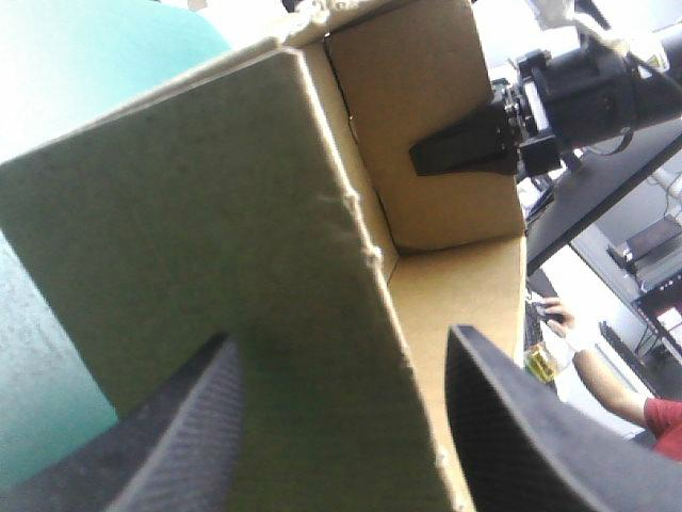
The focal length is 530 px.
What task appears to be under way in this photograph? The robot appears to be handling an open cardboard box.
Give an estimate of the distance between the tray near (245,235) and point (342,75). Use a full sentence. Between the tray near (245,235) and point (342,75), the distance is 23.4 centimeters.
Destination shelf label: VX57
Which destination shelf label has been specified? The specified destination shelf label is VX57.
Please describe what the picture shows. The picture shows a brown cardboard box on a teal surface between blurred gripper fingers, with a black robotic arm at the upper right and part of a person in red at the right edge.
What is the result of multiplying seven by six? Forty-two
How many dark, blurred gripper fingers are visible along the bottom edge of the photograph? Two gripper fingers
